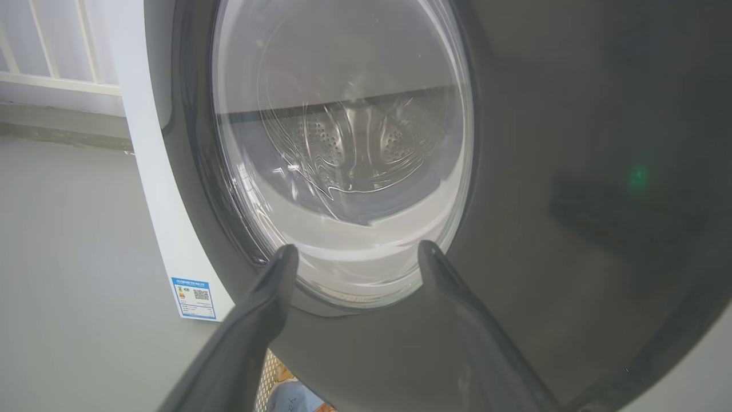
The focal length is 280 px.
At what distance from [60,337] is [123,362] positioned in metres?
0.146

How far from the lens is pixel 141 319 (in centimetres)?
56.8

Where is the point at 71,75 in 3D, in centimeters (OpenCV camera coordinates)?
(-120.7, -59.8, 107.1)

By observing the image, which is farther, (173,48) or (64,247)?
(64,247)

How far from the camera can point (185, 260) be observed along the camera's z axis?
1.579ft

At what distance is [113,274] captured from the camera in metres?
0.650

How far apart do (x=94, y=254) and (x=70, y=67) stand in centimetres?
94.6

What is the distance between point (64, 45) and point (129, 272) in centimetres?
106.8

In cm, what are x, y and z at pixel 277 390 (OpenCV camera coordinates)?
(-14.2, 26.9, 44.2)

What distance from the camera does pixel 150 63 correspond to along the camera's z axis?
30.7 cm

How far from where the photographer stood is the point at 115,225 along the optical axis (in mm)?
790

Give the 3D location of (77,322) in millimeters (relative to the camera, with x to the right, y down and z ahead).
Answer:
(-581, 203, 536)

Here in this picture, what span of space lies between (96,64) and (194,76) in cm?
125.9

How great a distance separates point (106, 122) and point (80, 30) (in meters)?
0.363

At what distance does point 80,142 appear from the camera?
3.657 ft

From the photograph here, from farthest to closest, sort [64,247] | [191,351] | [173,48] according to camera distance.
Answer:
[64,247] → [191,351] → [173,48]

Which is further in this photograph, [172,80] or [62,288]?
[62,288]

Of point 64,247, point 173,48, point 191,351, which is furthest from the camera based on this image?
point 64,247

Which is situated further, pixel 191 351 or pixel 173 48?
pixel 191 351

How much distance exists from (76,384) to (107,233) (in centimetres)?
45.7

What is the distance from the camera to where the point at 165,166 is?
1.280 feet

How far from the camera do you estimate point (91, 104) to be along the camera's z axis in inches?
47.94

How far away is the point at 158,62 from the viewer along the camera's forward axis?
30.1cm
